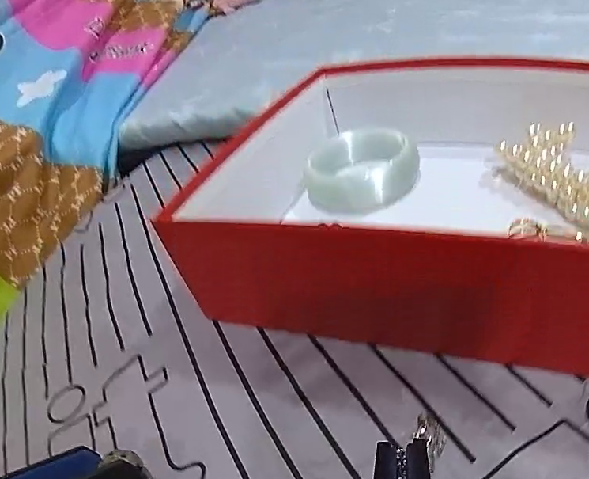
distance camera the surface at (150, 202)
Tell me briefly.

Seen from the camera, the surface at (150, 202) lies at a depth of 39 cm.

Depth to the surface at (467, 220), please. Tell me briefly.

The distance between the lens and the surface at (467, 220) is 25 cm.

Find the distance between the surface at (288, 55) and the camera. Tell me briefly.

From where the picture was taken, the surface at (288, 55) is about 48 cm away.

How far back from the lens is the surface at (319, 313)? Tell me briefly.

The surface at (319, 313) sits 21 cm from the camera.

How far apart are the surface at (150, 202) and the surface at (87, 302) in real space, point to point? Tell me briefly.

The distance separating the surface at (150, 202) and the surface at (87, 302) is roughly 11 cm.

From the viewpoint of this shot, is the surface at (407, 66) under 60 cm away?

yes

